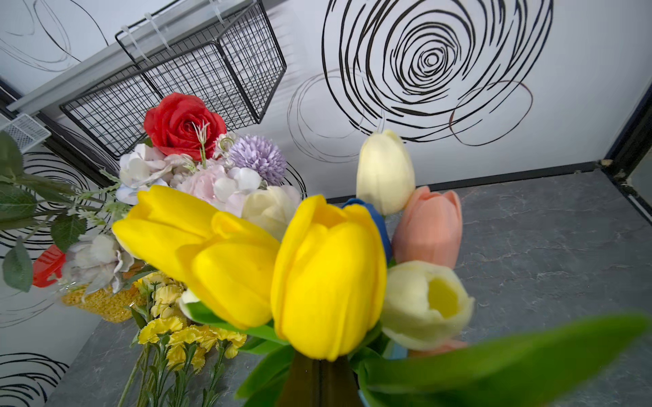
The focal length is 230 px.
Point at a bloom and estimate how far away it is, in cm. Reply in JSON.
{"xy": [385, 170], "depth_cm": 12.0}
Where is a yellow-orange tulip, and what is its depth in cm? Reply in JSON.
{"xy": [166, 233], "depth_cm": 7.9}
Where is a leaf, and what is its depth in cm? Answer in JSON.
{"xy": [69, 226], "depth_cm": 26.4}
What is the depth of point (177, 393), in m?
0.36
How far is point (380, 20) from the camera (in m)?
0.34
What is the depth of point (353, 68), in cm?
39.4
